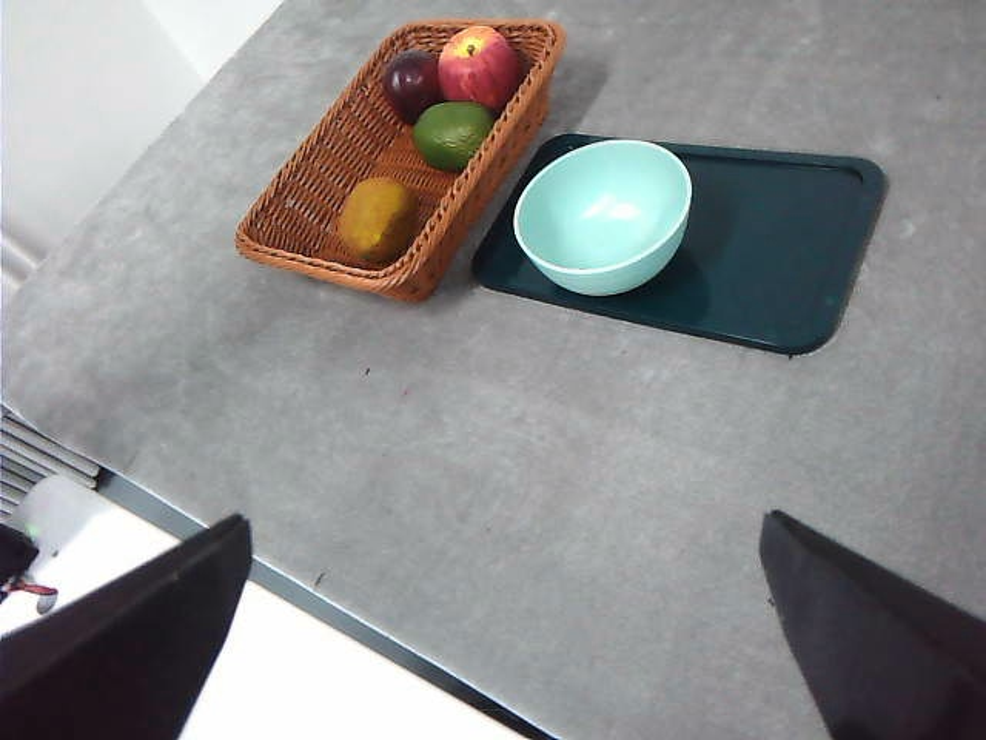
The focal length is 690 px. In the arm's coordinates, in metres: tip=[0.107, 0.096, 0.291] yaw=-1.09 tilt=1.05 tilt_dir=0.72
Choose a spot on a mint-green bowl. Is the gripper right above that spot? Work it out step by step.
Mint-green bowl: at (603, 216)
Spot straight below the gripper: below the picture
Error right in the picture ≈ -0.021 m
Error up in the picture ≈ 0.351 m
Picture right, in the arm's axes = (cos(yaw), sin(yaw)) = (cos(-1.09), sin(-1.09)) = (0.462, -0.887)
Picture up, in the arm's axes = (-sin(yaw), cos(yaw)) = (0.887, 0.462)
Move = error right × picture right + error up × picture up = -0.021 × (0.462, -0.887) + 0.351 × (0.887, 0.462) = (0.302, 0.181) m
New position = tip + move = (0.107, 0.096) + (0.302, 0.181) = (0.409, 0.277) m
Length of the move = √(0.302² + 0.181²) = 0.352 m
Lined up (within 0.02 m)? 0.352 ≥ 0.02, so no
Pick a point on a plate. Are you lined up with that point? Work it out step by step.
Plate: at (786, 233)
Spot straight below the gripper: below the picture
Error right in the picture ≈ 0.097 m
Error up in the picture ≈ 0.305 m
Picture right, in the arm's axes = (cos(yaw), sin(yaw)) = (cos(-1.09), sin(-1.09)) = (0.462, -0.887)
Picture up, in the arm's axes = (-sin(yaw), cos(yaw)) = (0.887, 0.462)
Move = error right × picture right + error up × picture up = 0.097 × (0.462, -0.887) + 0.305 × (0.887, 0.462) = (0.315, 0.055) m
New position = tip + move = (0.107, 0.096) + (0.315, 0.055) = (0.422, 0.151) m
Length of the move = √(0.315² + 0.055²) = 0.320 m
Lined up (within 0.02 m)? 0.320 ≥ 0.02, so no
